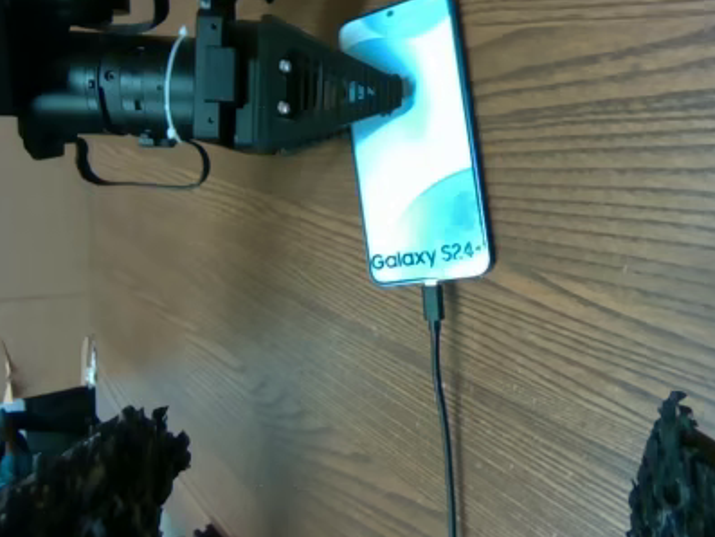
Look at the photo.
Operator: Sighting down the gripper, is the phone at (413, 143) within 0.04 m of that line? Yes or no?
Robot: Yes.
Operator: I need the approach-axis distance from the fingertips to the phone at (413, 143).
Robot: 25 cm forward.
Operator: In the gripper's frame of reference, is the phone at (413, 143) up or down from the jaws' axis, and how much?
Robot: 2 cm down.
